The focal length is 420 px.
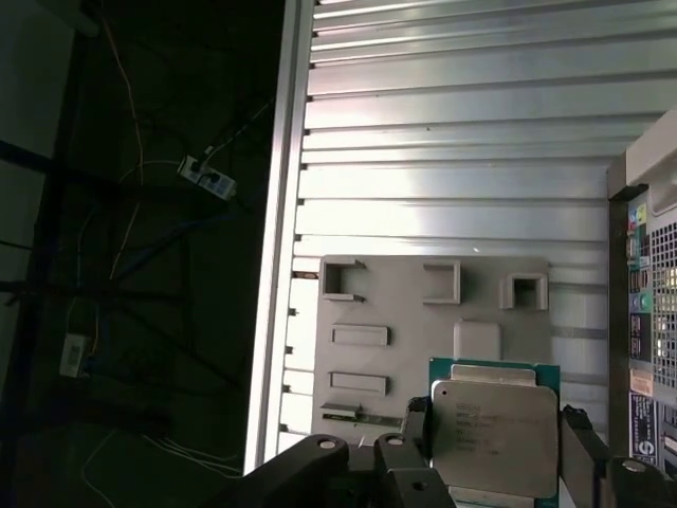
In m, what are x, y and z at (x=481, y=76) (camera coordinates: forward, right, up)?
(0.424, 0.148, 0.189)

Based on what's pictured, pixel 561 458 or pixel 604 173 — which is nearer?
pixel 561 458

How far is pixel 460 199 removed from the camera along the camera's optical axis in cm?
41.4

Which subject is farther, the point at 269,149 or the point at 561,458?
the point at 269,149

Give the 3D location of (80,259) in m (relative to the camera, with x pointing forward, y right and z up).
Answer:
(1.550, -0.954, 0.008)

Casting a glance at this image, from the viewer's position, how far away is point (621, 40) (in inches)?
15.40

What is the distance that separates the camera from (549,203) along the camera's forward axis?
390mm

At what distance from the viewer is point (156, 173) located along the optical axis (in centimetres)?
151.0

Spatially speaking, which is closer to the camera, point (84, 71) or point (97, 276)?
point (97, 276)

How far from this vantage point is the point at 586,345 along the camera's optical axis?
0.365 meters

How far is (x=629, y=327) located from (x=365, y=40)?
38.8 cm

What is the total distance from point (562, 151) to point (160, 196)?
1.390 meters

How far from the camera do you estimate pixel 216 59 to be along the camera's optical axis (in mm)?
1512

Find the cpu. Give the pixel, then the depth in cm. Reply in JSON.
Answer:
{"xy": [494, 434], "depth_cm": 15.2}

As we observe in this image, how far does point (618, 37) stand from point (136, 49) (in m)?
1.735

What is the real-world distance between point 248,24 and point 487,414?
166.4cm

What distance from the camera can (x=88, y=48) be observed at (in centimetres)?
170.6

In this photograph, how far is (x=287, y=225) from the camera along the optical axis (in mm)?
458
